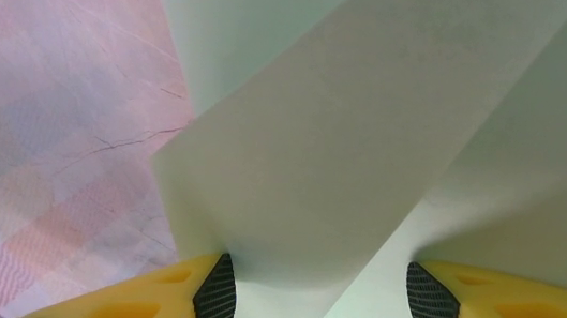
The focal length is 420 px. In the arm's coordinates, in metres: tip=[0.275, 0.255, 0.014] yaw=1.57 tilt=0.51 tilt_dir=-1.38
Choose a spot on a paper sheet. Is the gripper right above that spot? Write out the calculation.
Paper sheet: pixel (297, 176)
Going straight down, the gripper lands at: (334, 261)
Offset right in the picture ~ -0.008 m
Offset up in the picture ~ 0.023 m
Picture right, in the arm's axes = (cos(yaw), sin(yaw)) = (cos(1.57), sin(1.57)) = (0.001, 1.000)
Picture up, in the arm's axes = (-sin(yaw), cos(yaw)) = (-1.000, 0.001)
Move = offset right * picture right + offset up * picture up = -0.008 * (0.001, 1.000) + 0.023 * (-1.000, 0.001) = (-0.023, -0.008) m
New position = tip + move = (0.275, 0.255) + (-0.023, -0.008) = (0.252, 0.247) m
Length of the move = sqrt((-0.023)**2 + (-0.008)**2) = 0.024 m
Lined up (within 0.02 m)? 0.024 >= 0.02, so no
